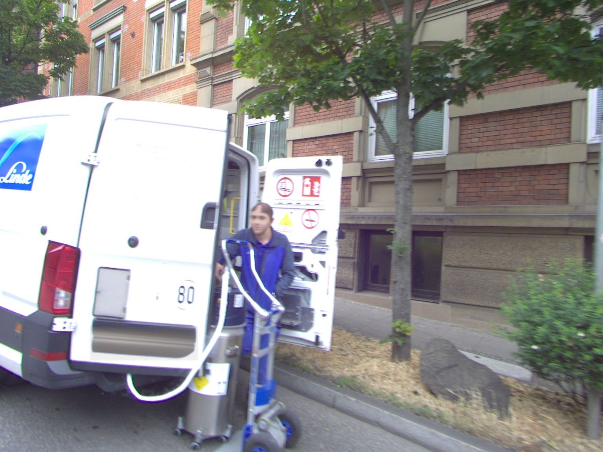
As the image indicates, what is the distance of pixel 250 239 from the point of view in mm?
3188

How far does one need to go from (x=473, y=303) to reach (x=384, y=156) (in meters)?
3.29

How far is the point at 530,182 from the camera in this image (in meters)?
6.00

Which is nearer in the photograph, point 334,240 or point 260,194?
point 334,240

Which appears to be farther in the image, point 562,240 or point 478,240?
point 478,240

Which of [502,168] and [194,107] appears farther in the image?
[502,168]

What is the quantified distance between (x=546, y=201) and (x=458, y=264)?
1.64m

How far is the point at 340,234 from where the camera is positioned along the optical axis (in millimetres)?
3448

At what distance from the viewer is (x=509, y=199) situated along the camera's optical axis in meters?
6.16

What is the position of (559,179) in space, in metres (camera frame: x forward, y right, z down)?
(5.78, 4.02, -0.70)

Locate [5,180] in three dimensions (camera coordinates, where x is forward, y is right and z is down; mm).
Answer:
(2973, -2341, -340)

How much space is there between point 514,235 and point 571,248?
78 centimetres

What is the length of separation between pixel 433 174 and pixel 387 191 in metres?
0.99

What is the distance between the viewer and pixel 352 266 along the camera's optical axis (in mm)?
7648

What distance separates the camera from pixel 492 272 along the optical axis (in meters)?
6.15

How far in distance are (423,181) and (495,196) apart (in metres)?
1.35

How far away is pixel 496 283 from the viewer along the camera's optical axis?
6076 mm

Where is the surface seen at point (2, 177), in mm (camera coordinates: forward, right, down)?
(2993, -2379, -366)

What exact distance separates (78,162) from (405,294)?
3.17 meters

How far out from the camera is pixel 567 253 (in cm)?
555

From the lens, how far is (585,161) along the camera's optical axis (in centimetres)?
556

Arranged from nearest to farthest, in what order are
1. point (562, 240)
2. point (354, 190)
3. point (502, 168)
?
point (562, 240) → point (502, 168) → point (354, 190)

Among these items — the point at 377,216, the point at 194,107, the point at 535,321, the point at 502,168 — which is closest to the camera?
the point at 194,107
